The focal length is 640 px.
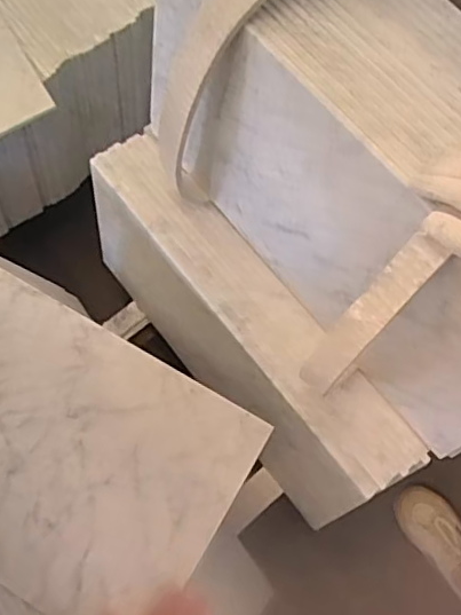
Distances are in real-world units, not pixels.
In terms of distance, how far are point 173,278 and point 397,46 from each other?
0.506 m

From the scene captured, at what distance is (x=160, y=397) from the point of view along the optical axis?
81.8 centimetres

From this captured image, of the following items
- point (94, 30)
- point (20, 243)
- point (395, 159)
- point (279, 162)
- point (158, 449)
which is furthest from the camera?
point (20, 243)

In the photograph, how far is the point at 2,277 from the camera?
88.7cm

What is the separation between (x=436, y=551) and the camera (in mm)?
1116

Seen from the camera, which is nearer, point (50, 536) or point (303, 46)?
point (303, 46)

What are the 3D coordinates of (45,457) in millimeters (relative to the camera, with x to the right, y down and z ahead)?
(-220, 179, 811)

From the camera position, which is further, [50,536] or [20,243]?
[20,243]

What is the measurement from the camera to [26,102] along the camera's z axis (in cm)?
98.7

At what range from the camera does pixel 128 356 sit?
83.8 cm

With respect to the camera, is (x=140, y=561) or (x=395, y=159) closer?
(x=395, y=159)

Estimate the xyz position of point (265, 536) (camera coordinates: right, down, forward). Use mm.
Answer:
(67, 401, 1155)

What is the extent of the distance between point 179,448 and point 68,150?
2.103 ft

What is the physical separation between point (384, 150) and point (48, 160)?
770 mm

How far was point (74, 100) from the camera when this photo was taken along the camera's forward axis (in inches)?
43.33

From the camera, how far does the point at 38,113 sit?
3.200 feet

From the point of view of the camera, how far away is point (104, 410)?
2.688 feet

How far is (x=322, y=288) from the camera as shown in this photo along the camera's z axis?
0.788 meters

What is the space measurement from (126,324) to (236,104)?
0.562 m

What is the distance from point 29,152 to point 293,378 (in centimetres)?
64.5

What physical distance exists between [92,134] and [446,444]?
32.16 inches

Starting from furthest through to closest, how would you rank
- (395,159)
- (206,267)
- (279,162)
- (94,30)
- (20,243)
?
1. (20,243)
2. (94,30)
3. (206,267)
4. (279,162)
5. (395,159)

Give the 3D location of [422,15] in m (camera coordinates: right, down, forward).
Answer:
(0.195, -0.296, 0.623)
